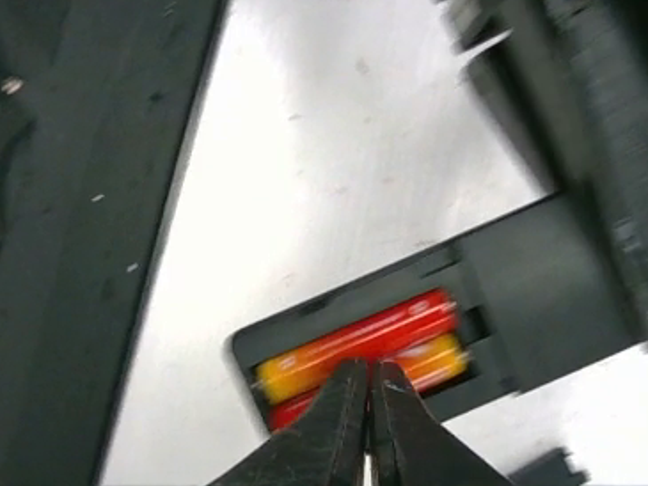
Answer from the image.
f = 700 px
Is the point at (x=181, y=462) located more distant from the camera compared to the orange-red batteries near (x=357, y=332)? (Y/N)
Y
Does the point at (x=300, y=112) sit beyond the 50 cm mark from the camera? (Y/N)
N
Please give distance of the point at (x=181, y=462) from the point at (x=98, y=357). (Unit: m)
0.061 m
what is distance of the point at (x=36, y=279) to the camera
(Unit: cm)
32.2 cm
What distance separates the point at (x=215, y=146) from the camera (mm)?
329 mm
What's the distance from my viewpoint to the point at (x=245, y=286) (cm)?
32.6 cm
